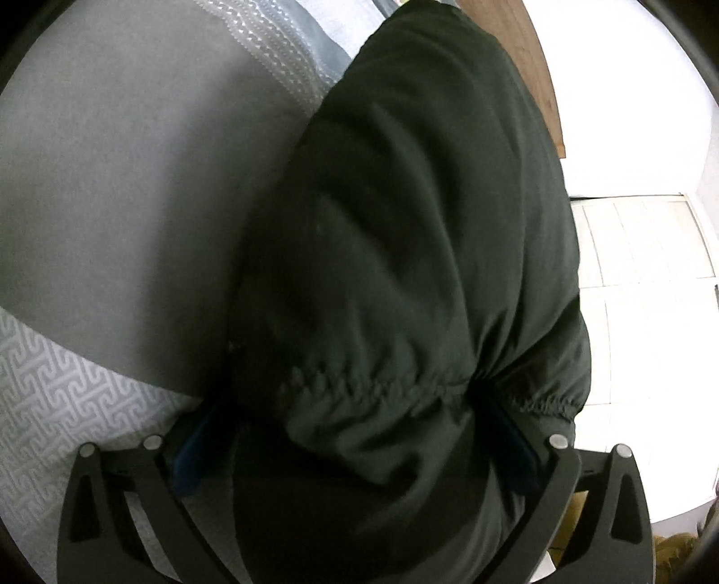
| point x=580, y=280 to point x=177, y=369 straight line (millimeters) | 1960 |
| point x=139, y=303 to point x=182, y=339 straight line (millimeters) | 20 |
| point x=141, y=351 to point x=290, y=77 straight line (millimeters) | 157 |
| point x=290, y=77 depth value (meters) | 0.117 |
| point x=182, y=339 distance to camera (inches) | 3.0 |
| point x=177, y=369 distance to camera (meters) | 0.074 |
